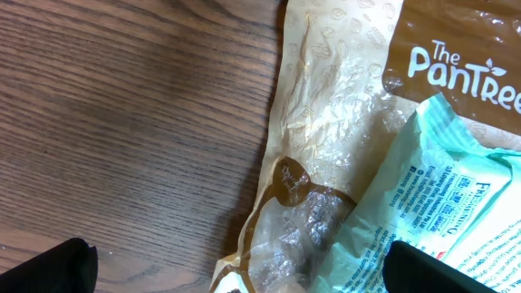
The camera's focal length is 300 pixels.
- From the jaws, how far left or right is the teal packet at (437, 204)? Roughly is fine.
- Should be 0.07 m to the right.
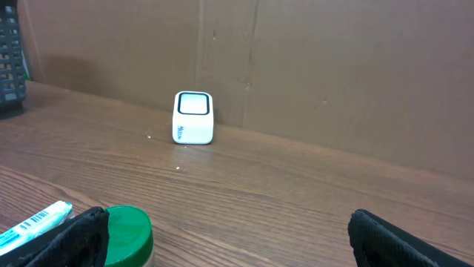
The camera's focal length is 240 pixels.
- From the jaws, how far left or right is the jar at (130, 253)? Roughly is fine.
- Should be 0.08 m to the left.
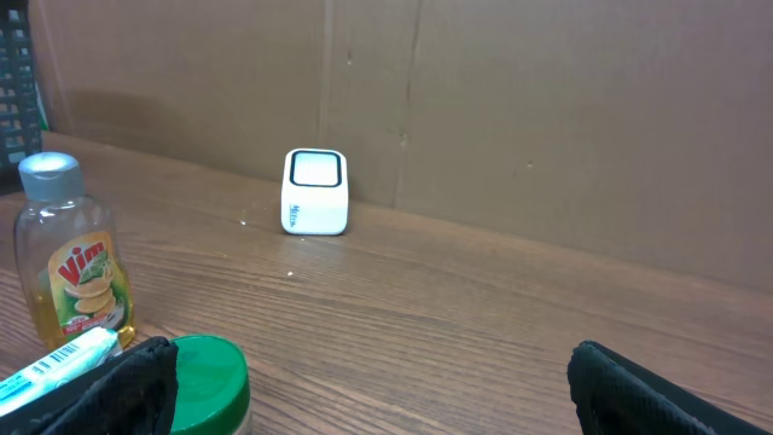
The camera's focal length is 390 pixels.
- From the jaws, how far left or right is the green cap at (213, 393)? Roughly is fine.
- Should be 0.09 m to the left.
